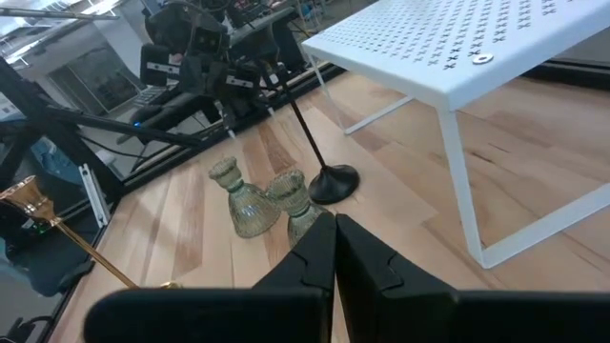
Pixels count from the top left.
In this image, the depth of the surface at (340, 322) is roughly 10.0 inches.
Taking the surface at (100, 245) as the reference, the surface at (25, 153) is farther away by 7.6 inches.
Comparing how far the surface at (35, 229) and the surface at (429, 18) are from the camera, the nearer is the surface at (429, 18).
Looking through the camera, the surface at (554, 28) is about 6.2 inches away.
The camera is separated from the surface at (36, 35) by 162.2 inches.
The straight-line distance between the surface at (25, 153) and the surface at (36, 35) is 188.6 inches.
